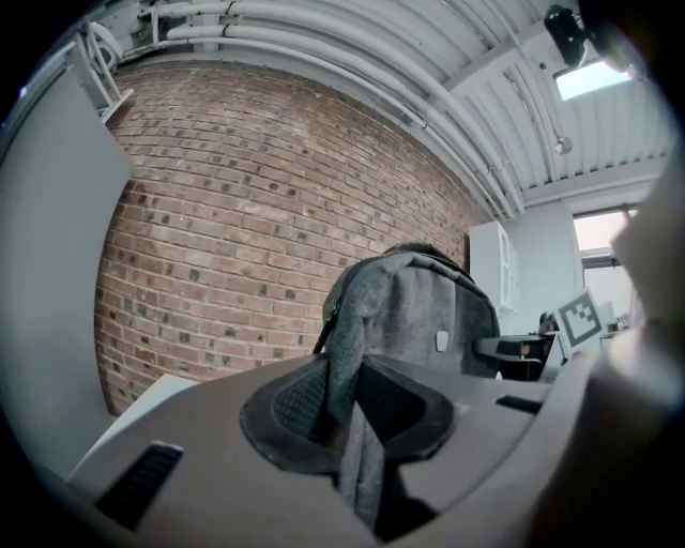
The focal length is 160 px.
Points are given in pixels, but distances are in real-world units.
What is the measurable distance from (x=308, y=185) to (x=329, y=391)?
0.757m

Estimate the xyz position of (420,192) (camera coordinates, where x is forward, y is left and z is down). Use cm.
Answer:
(100.7, -55.0, -57.8)

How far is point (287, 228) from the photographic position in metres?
0.619

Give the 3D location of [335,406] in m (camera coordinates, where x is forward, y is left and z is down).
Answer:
(0.086, 0.004, 0.084)

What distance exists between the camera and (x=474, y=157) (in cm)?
105.6

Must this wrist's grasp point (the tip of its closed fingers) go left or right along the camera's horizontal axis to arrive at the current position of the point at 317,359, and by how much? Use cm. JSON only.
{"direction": "left", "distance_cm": 2.3}

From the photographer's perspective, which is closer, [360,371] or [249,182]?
[360,371]

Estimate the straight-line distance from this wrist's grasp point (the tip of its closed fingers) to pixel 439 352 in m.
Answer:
0.111

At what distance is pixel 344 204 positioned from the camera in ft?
2.411

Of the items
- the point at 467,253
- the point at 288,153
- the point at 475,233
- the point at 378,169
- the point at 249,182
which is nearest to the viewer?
the point at 249,182

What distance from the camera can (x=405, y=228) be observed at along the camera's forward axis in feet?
2.958

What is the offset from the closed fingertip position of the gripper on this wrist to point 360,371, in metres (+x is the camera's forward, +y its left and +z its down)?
(-0.015, -0.004, 0.010)

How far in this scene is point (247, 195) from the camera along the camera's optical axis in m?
0.554

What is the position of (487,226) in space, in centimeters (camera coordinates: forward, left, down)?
(106.5, -122.5, -40.1)

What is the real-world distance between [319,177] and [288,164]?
15.4cm

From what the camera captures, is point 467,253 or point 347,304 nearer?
point 347,304

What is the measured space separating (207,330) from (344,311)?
0.636 metres

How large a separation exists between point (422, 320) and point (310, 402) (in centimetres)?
12.2

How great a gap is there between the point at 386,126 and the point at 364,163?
0.534 m

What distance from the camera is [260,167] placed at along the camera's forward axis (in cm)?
57.6

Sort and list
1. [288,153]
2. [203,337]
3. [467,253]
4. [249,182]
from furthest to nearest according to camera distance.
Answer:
[467,253] → [288,153] → [249,182] → [203,337]

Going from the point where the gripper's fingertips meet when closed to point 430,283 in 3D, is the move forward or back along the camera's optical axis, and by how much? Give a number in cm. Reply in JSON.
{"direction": "forward", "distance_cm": 4.3}

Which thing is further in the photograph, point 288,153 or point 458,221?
point 458,221

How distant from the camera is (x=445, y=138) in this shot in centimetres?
100.1

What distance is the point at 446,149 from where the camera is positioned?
3.530ft

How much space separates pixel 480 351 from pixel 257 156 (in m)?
0.926

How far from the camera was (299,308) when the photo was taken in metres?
0.621
